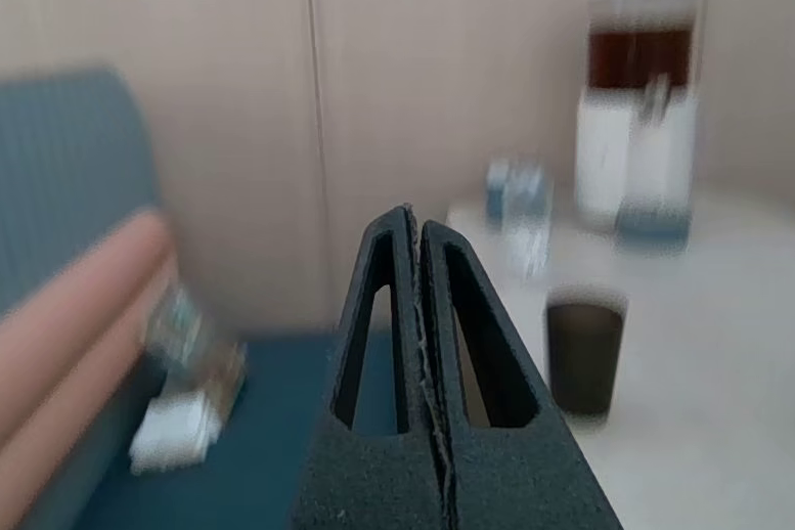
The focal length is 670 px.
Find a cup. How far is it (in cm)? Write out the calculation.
Position in the image: (585, 355)
Endpoints: (547, 348), (619, 359)
Size in the image = sqrt((619 - 547)^2 + (359 - 348)^2) = 73 px
Real size ≈ 6.8 cm
Depth = focal length * real size / size in the image = 670 * 6.8 / 73 = 62.4 cm
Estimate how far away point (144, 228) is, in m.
1.32
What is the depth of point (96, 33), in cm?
139.0
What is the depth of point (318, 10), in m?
1.39
